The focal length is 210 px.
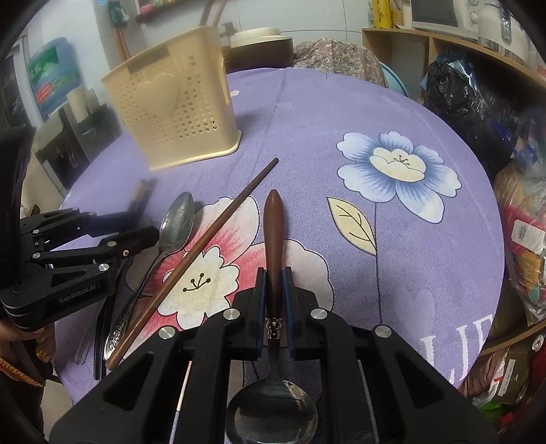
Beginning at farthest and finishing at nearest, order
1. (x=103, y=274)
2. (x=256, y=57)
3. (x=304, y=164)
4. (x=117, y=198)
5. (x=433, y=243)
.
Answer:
1. (x=256, y=57)
2. (x=117, y=198)
3. (x=304, y=164)
4. (x=433, y=243)
5. (x=103, y=274)

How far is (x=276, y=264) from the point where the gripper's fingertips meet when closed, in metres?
0.009

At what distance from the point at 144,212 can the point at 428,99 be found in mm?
781

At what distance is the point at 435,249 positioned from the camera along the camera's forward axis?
0.120m

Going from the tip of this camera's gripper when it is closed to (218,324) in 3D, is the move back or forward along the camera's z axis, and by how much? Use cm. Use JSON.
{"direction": "back", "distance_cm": 6.0}

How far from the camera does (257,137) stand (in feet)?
0.836

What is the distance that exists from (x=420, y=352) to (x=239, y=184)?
20.0cm

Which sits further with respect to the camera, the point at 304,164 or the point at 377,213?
the point at 304,164

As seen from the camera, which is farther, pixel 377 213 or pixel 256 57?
pixel 256 57

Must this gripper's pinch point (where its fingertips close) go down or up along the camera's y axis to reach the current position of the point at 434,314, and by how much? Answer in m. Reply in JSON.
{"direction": "down", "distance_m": 0.022}

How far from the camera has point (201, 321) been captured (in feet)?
0.387

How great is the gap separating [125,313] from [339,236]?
175 mm

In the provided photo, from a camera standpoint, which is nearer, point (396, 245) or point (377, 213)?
point (396, 245)

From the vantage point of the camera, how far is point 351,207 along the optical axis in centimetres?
15.9

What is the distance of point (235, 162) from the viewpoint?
8.77 inches

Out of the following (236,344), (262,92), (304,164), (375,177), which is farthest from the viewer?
(262,92)

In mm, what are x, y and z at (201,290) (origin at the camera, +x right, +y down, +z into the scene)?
(-49, 48, 133)

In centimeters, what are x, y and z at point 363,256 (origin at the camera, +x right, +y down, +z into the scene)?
(6.0, 2.4, 13.0)

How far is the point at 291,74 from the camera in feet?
1.491

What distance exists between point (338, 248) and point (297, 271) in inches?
1.27

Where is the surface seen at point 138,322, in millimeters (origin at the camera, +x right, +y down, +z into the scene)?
(-99, 74, 116)

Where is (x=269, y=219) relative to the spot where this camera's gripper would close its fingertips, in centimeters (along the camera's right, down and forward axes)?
(-0.4, -3.7, 2.2)

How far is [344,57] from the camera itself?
585 mm

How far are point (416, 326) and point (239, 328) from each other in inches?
4.03

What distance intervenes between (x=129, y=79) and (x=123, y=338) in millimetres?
247

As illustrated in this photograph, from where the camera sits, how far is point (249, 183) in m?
0.188

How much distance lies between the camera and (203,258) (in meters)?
0.150
